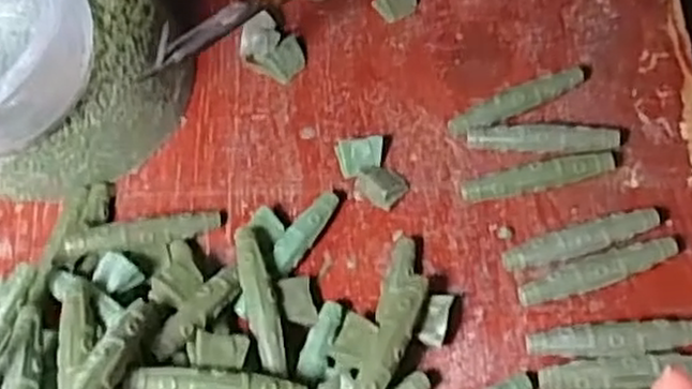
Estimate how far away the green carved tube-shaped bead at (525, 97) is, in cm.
31.2
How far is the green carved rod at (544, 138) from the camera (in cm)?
30.2
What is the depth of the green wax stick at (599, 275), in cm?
27.2
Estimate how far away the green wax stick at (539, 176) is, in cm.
29.4
